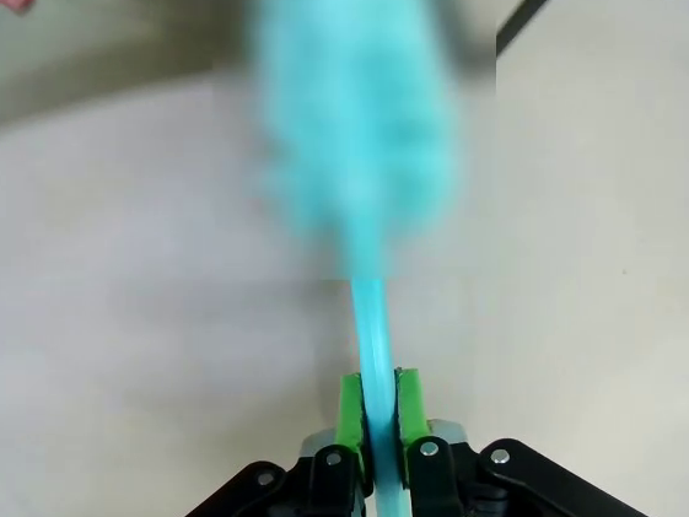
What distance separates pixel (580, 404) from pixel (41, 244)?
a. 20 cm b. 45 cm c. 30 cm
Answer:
c
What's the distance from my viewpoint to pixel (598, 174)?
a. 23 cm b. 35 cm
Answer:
a
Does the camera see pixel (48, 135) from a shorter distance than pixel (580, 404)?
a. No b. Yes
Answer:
b
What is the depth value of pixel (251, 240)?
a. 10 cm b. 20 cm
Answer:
b
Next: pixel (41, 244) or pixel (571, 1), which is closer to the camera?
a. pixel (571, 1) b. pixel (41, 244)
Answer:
b
